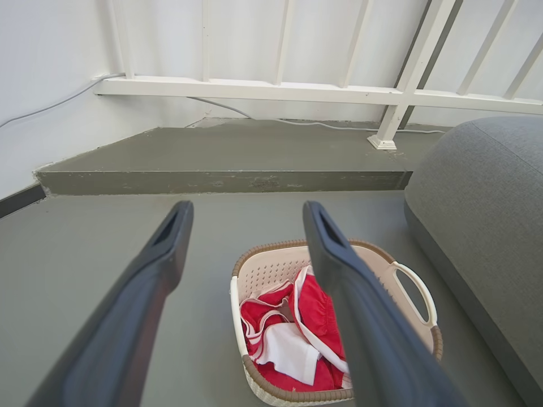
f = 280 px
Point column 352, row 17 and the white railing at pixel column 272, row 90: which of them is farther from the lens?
point column 352, row 17
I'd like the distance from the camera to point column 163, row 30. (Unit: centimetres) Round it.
71 centimetres
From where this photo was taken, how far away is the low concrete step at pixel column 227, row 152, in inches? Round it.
32 inches
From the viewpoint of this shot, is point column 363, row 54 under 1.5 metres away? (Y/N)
Y
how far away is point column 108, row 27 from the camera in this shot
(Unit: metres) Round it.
0.59 metres
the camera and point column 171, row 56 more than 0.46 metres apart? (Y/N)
Y
